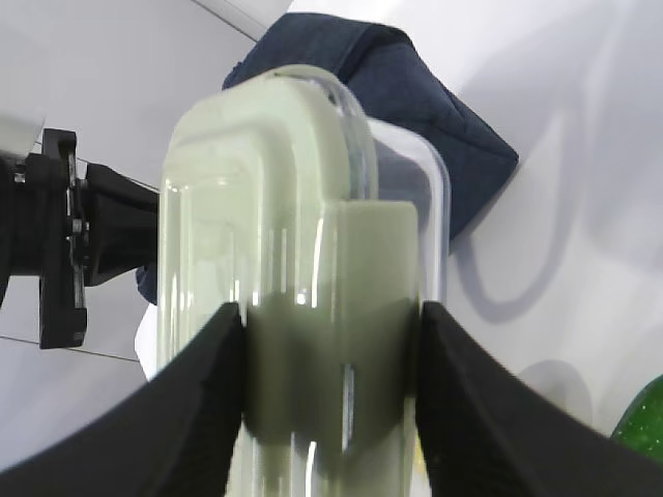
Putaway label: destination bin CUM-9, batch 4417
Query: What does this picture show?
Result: A close view of a pale green, boxy object in front of a gripper over a white surface, with dark navy fabric behind it and a black mechanical part at the left.
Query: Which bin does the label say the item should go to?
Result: Bin CUM-9
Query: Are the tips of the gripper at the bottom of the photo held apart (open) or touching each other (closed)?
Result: Open, with the tips apart
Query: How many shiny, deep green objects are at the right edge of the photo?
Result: There is one.
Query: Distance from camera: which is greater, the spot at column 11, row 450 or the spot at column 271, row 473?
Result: spot at column 11, row 450
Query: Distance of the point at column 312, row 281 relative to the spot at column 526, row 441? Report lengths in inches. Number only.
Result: 1.8
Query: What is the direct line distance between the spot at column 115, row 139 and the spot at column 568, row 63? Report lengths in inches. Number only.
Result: 35.2
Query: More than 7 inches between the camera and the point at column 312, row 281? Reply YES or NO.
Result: NO
